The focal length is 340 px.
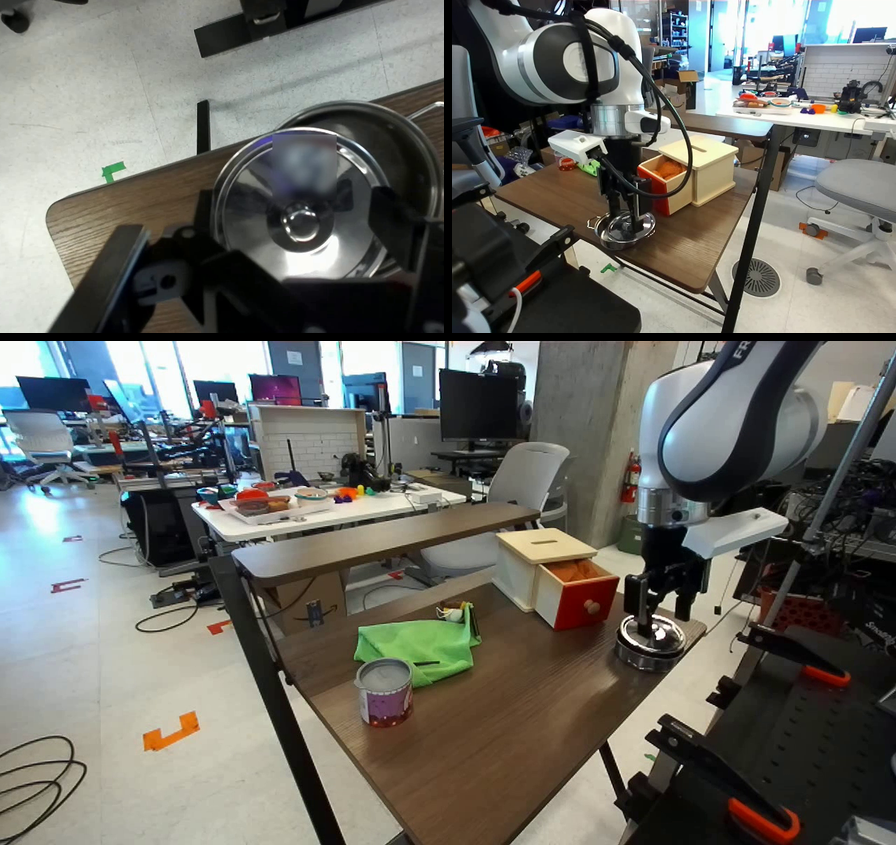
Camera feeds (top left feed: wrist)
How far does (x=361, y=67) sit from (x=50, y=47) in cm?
81.8

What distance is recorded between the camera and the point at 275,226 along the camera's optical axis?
0.176 metres

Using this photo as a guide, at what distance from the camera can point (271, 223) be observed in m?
0.176

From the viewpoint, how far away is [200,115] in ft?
2.777

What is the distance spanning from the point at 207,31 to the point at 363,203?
30.82 inches

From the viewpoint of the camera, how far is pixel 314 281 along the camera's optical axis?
9.6cm

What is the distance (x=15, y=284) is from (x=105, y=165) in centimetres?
53.4

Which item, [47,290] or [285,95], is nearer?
[285,95]

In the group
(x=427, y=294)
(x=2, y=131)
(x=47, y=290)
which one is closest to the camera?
(x=427, y=294)

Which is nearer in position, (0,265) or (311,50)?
(311,50)

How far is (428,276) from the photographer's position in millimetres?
87

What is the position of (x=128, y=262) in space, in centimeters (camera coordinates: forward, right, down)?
(10.1, -2.7, 2.8)

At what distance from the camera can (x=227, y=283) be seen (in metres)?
0.087

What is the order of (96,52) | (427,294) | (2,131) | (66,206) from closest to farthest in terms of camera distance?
(427,294)
(66,206)
(96,52)
(2,131)

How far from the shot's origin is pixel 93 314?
0.271 feet

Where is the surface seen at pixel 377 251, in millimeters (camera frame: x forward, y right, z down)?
(172, 81, 44)

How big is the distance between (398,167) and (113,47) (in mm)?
888

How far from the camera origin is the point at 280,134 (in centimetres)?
17.1

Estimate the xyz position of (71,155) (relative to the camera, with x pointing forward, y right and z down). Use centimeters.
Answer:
(99.5, -43.1, -3.1)

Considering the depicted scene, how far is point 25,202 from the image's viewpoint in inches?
41.59

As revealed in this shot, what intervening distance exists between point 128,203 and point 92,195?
2.6 cm

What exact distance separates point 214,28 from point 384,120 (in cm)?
76.4

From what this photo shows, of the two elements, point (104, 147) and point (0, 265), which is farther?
point (0, 265)
